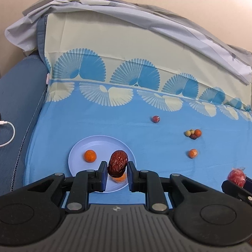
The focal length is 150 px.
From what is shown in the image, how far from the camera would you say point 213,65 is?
0.760m

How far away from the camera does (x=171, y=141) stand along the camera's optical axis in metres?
0.566

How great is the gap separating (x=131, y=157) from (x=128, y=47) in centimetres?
52.0

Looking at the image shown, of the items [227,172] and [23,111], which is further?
[227,172]

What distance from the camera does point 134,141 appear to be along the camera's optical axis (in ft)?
1.721

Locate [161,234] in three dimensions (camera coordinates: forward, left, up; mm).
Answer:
(44, -15, -42)

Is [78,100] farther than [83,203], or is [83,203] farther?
[78,100]

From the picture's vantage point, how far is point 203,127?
0.679 metres

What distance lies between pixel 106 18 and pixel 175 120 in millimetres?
586

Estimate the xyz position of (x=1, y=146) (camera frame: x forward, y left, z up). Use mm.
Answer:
(223, 270, -43)

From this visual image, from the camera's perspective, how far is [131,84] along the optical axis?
0.749 metres

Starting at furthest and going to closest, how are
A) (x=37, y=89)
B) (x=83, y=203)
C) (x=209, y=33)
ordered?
(x=209, y=33) > (x=37, y=89) > (x=83, y=203)

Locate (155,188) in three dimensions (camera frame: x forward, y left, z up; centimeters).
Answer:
(7.4, -1.7, -3.5)

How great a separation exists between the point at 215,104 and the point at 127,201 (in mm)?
941

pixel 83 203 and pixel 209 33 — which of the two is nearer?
pixel 83 203

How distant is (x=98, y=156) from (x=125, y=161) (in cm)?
30.4

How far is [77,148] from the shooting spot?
42.5cm

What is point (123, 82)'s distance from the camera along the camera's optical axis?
0.733m

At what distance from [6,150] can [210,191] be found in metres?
0.388

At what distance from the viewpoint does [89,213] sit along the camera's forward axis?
5.5 centimetres

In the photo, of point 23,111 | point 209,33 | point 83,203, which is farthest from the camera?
point 209,33

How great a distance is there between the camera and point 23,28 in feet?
1.409

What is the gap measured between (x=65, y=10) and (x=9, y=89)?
17.20 inches
